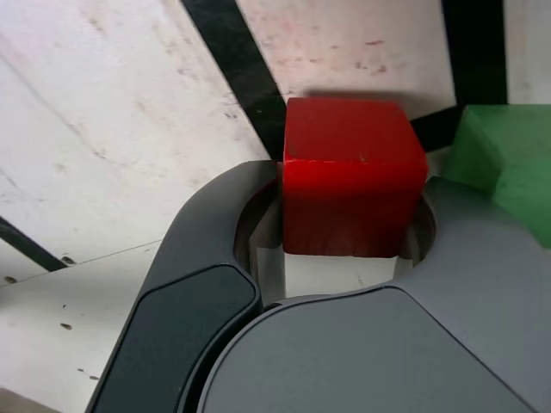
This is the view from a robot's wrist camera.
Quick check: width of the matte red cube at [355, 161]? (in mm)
38 millimeters

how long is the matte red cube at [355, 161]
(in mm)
53 millimeters

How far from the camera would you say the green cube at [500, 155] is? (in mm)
95 millimeters

